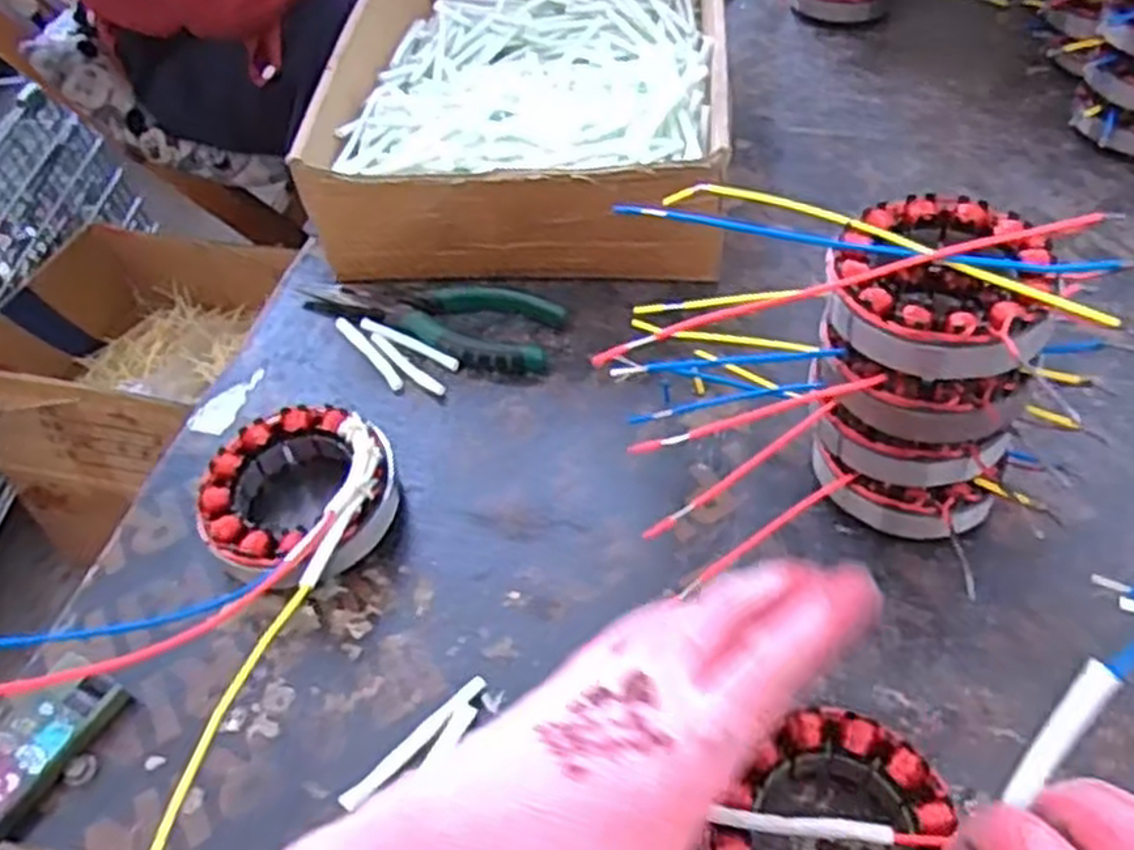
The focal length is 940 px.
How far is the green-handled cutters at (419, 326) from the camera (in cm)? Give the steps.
Endpoints: (301, 289), (559, 329)
True span ≈ 14.8 cm
Span in pixels = √((559 - 301)² + (329 - 289)²) = 261 px
Distance from the camera = focal length · true span / span in pixels = 940 · 14.8 / 261 = 53.3 cm
